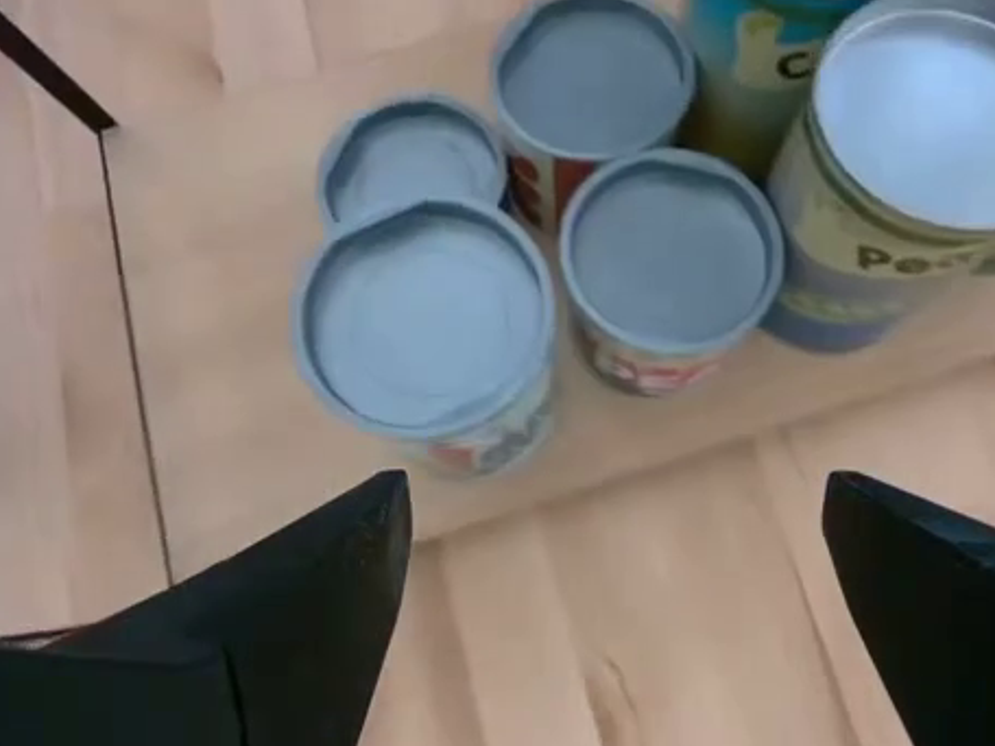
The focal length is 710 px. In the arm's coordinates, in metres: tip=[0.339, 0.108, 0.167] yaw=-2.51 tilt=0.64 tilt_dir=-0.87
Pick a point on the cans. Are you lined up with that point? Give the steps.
Cans: pixel (535, 306)
Spot straight below the gripper: (610, 544)
Error right in the image ≈ -0.021 m
Error up in the image ≈ 0.054 m
Image right, in the arm's axes = (cos(yaw), sin(yaw)) = (cos(-2.51), sin(-2.51)) = (-0.807, -0.590)
Image up, in the arm's axes = (-sin(yaw), cos(yaw)) = (0.590, -0.807)
Move = error right · image right + error up · image up = -0.021 · (-0.807, -0.590) + 0.054 · (0.590, -0.807) = (0.049, -0.031) m
Goal = tip + move = (0.339, 0.108) + (0.049, -0.031) = (0.388, 0.077) m
Length of the move = √(0.049² + (-0.031)²) = 0.058 m
Lined up (within 0.02 m)? 0.058 ≥ 0.02, so no
